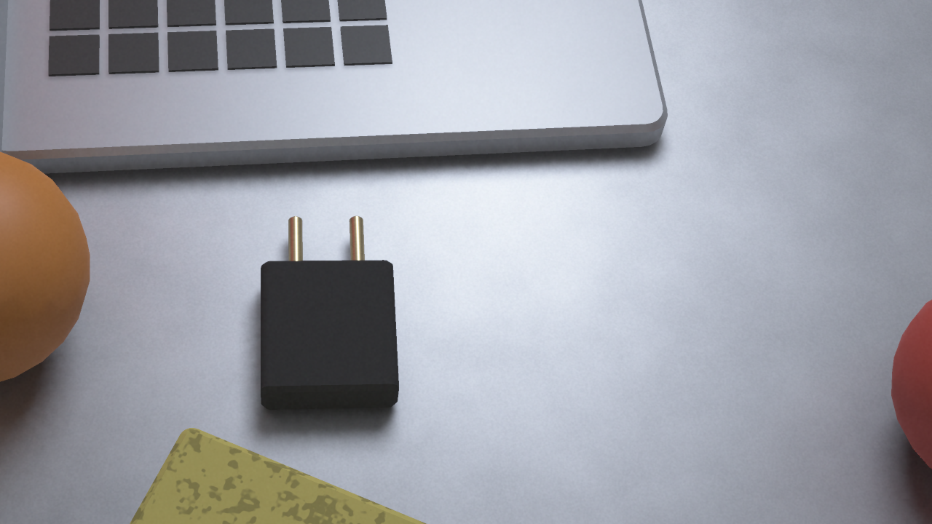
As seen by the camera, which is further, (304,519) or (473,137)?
(473,137)

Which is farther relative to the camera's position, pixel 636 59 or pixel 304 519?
pixel 636 59

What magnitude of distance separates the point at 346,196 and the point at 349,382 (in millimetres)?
76

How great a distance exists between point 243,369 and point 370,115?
96mm

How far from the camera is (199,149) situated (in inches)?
19.53

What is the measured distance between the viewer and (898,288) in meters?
0.51

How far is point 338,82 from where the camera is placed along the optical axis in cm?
51.3

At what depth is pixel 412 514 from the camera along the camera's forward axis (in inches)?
17.65

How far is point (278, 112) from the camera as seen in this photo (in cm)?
50.5

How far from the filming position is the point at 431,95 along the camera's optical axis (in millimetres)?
514

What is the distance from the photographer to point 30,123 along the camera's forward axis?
494 millimetres

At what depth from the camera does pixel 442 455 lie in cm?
45.9

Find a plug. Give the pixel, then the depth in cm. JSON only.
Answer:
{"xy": [328, 329], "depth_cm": 46.2}

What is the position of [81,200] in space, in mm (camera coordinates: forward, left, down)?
(495, 121, -19)

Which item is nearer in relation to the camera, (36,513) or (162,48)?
(36,513)

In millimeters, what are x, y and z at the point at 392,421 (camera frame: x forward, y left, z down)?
(463, 22, 47)

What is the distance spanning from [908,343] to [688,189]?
3.88 inches

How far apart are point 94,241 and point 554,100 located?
155mm
